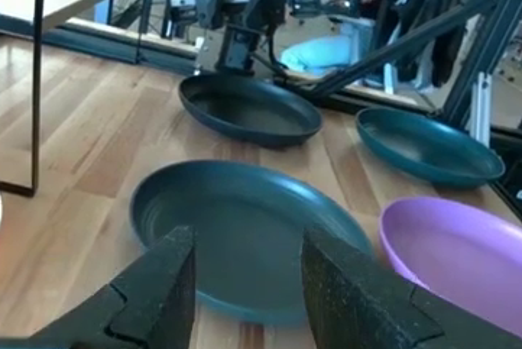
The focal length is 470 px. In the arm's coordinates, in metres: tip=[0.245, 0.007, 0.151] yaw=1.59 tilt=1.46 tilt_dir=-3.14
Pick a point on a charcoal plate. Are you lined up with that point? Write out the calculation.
Charcoal plate: pixel (245, 228)
Going straight down, the gripper lands: below the picture
Offset right in the picture ≈ 0.048 m
Offset up in the picture ≈ 0.255 m
Picture right, in the arm's axes = (cos(yaw), sin(yaw)) = (cos(1.59), sin(1.59)) = (-0.019, 1.000)
Picture up, in the arm's axes = (-sin(yaw), cos(yaw)) = (-1.000, -0.019)
Move = offset right × picture right + offset up × picture up = 0.048 × (-0.019, 1.000) + 0.255 × (-1.000, -0.019) = (-0.256, 0.043) m
Target = tip + move = (0.245, 0.007) + (-0.256, 0.043) = (-0.011, 0.050) m
Length of the move = √((-0.256)² + 0.043²) = 0.260 m
Lined up (within 0.02 m)? 0.260 ≥ 0.02, so no
